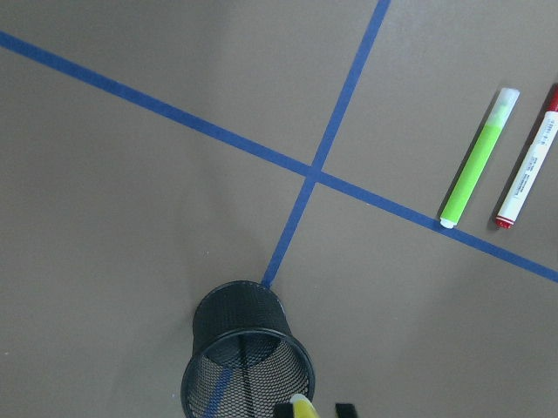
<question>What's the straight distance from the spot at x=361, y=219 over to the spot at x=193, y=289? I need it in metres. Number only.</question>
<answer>0.161</answer>
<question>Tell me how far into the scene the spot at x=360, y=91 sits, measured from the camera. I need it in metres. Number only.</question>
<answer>0.343</answer>
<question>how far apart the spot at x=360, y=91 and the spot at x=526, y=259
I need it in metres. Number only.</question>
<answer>0.240</answer>
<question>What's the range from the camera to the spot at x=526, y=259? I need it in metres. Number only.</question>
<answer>0.401</answer>
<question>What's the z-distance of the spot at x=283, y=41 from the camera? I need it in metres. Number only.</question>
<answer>0.326</answer>
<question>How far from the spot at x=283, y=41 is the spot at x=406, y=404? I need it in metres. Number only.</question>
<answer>0.366</answer>
